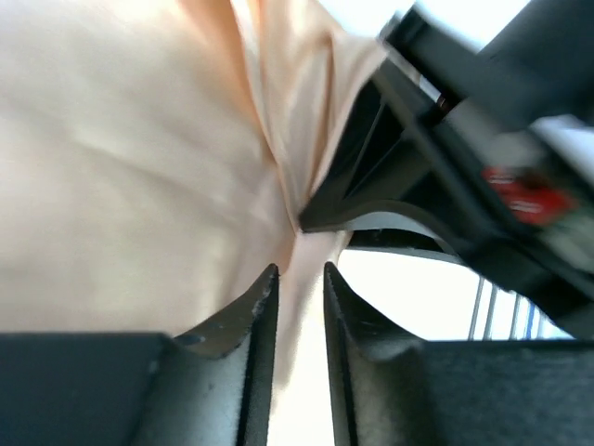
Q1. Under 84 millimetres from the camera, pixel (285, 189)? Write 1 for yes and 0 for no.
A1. 0

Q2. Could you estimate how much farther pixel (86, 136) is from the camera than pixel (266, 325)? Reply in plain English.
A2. by 36 millimetres

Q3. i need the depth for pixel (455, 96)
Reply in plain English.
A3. I'd say 101 millimetres.

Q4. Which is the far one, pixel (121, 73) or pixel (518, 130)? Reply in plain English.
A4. Pixel (121, 73) is more distant.

